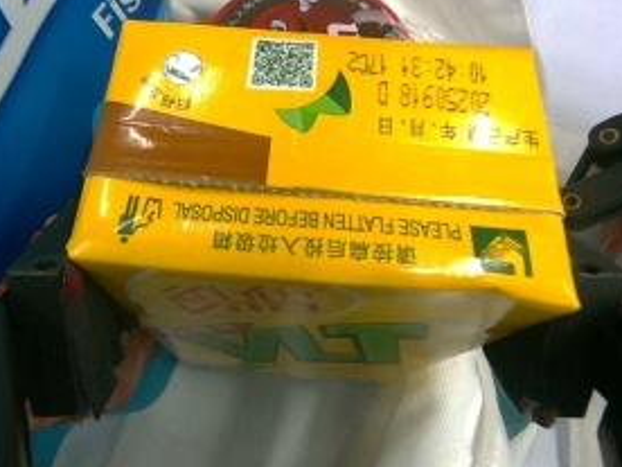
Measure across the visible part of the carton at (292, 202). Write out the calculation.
True span ≈ 6.8 cm
Opposite edges: (83, 188), (562, 222)
Span in the image = √((562 - 83)² + (222 - 188)²) = 480 px
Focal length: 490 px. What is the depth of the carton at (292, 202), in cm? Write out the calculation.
Depth = focal length × true span / span in the image = 490 × 6.8 / 480 = 6.9 cm
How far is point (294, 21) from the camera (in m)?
0.15
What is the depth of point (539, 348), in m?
0.07
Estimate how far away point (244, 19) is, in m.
0.15
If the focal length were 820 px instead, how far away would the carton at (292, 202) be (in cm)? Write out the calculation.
Depth = focal length × true span / span in the image = 820 × 6.8 / 480 = 11.6 cm
